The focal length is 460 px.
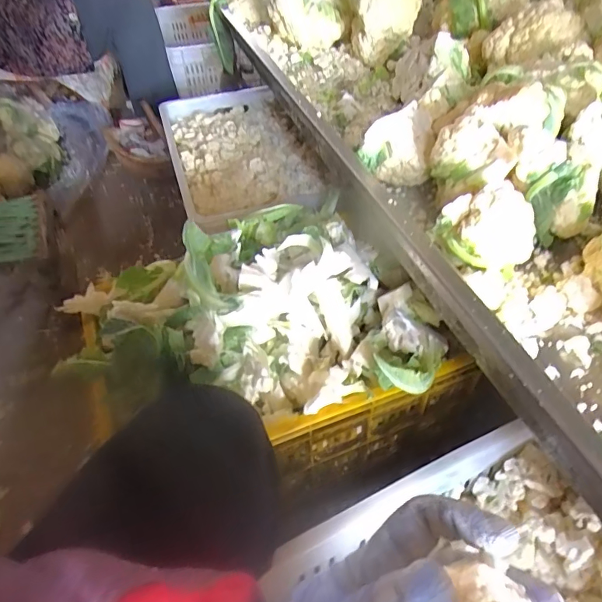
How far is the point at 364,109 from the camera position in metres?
0.756

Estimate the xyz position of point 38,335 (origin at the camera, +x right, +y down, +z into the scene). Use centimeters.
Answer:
(-55.2, 7.3, 97.0)

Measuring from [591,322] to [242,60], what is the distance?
1.246 m

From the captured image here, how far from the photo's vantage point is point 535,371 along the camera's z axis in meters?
0.390

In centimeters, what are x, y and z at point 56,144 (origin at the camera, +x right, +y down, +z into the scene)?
(-77.4, -49.6, 146.2)

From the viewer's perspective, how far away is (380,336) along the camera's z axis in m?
0.577

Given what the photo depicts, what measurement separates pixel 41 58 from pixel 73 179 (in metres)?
0.457

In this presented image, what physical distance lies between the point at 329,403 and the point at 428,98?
41.4 centimetres

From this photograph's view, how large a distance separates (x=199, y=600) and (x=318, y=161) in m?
0.799

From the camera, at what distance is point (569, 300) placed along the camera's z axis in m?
0.431

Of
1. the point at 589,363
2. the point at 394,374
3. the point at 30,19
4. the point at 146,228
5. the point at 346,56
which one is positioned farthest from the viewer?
the point at 30,19

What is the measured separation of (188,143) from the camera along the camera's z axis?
3.302ft

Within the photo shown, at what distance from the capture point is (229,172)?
3.021ft

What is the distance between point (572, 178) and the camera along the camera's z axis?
46.9 cm

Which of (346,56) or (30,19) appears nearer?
(346,56)

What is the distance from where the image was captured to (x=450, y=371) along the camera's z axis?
56.1 cm

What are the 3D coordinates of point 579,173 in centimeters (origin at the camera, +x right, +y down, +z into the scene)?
(28.1, -12.8, 46.5)

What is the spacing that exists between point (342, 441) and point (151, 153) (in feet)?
3.566

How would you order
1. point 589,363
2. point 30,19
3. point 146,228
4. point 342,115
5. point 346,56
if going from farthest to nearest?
point 30,19 > point 146,228 > point 346,56 > point 342,115 > point 589,363

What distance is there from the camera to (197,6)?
161.2 cm

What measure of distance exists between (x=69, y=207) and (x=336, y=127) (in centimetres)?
106.7

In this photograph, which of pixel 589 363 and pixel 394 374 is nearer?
pixel 589 363
